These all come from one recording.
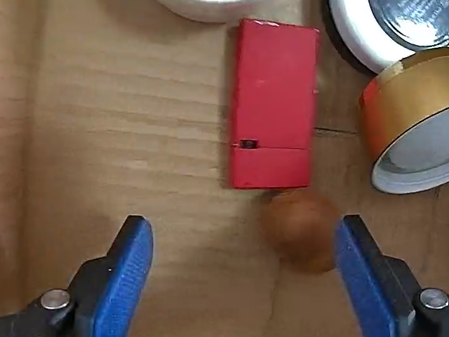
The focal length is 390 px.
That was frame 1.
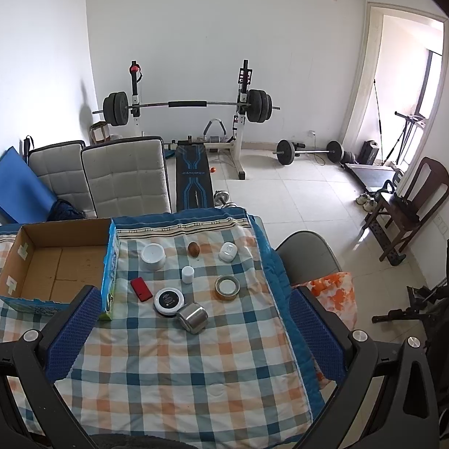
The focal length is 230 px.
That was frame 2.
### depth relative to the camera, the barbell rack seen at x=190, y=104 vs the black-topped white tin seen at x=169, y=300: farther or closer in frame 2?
farther

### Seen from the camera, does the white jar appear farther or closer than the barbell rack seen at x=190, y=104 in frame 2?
closer

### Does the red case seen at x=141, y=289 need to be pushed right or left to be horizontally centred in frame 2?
right

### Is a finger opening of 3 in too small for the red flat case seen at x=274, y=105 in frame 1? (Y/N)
N

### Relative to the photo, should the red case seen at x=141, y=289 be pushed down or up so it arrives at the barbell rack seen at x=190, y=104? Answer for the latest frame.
up

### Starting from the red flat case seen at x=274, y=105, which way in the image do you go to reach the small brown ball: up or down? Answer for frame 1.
down

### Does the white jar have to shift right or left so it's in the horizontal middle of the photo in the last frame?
right

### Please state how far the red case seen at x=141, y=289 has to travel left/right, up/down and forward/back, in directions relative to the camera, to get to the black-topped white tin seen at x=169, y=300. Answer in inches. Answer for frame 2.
right 3, down 1 and back 1

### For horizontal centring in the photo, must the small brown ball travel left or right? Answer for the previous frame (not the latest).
left

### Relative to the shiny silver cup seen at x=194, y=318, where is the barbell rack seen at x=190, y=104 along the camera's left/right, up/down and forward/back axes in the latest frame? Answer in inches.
left 1, up 49 and forward 51

